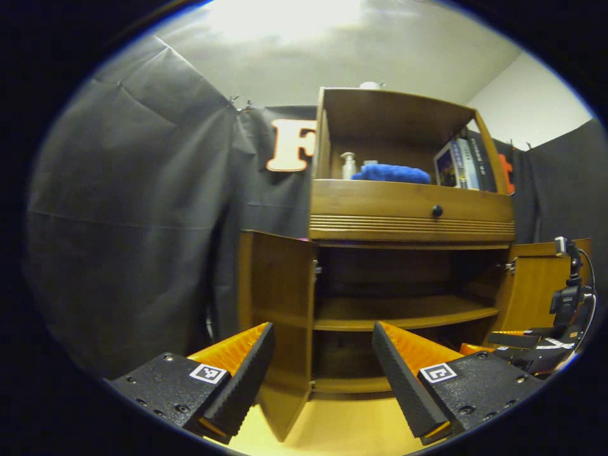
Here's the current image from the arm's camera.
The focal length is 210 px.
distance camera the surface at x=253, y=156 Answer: around 80.7 centimeters
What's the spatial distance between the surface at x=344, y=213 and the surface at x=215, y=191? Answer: around 45.2 centimeters
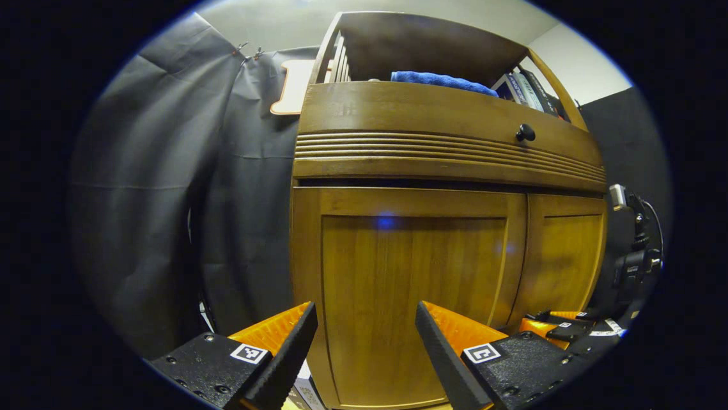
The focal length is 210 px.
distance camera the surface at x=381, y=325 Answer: around 18.5 centimeters
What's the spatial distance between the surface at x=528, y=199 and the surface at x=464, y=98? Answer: around 16.0 centimeters
